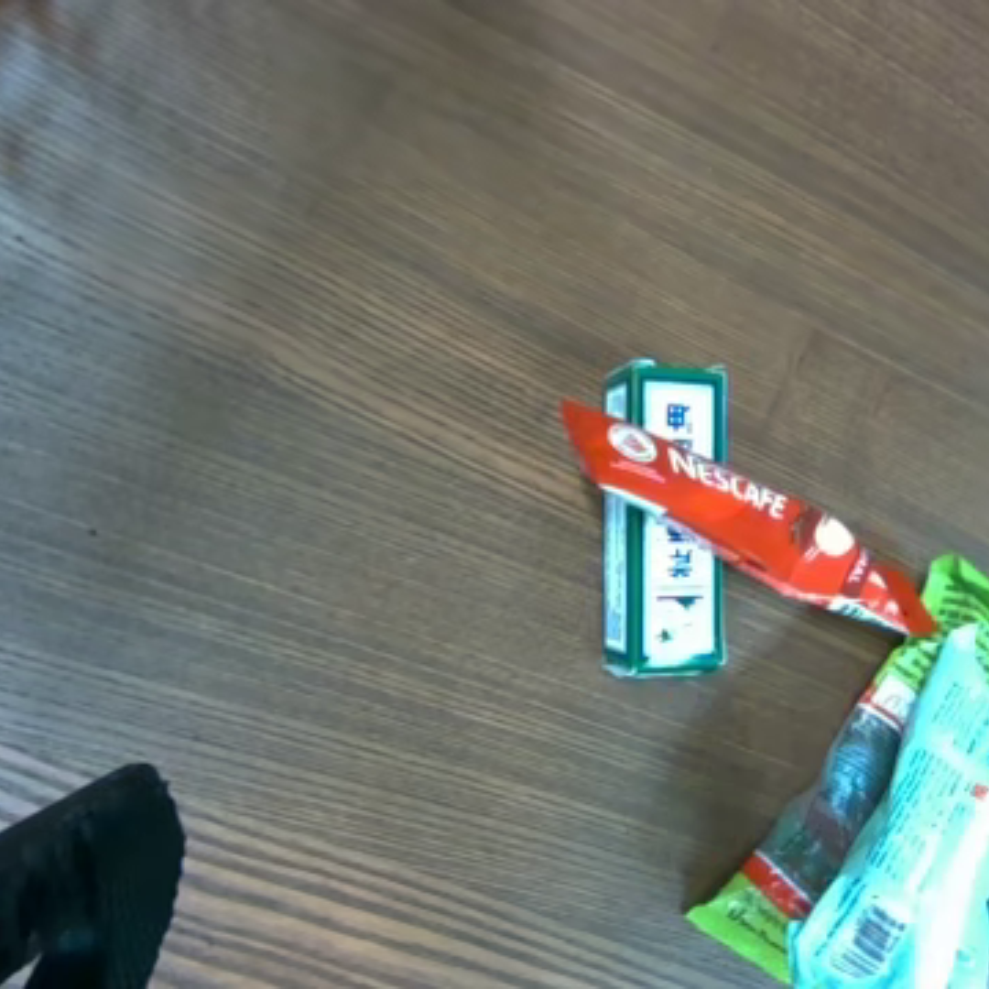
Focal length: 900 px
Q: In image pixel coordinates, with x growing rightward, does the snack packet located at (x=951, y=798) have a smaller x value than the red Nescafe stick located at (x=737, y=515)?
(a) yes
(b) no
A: b
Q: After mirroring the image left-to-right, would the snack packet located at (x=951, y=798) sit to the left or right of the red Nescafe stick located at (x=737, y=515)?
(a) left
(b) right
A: a
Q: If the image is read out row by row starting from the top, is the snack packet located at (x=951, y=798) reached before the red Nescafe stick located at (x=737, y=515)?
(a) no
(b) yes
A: a
